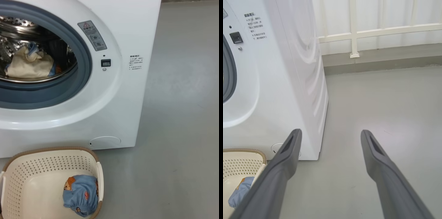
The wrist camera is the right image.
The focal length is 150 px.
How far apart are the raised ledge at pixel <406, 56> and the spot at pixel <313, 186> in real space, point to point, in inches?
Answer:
39.2 inches
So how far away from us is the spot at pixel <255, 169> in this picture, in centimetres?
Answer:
53.1 centimetres
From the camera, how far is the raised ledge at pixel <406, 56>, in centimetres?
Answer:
103.8 centimetres
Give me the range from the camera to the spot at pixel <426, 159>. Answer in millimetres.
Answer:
516 millimetres
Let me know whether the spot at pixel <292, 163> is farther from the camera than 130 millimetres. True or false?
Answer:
false
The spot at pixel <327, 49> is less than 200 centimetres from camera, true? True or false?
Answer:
true
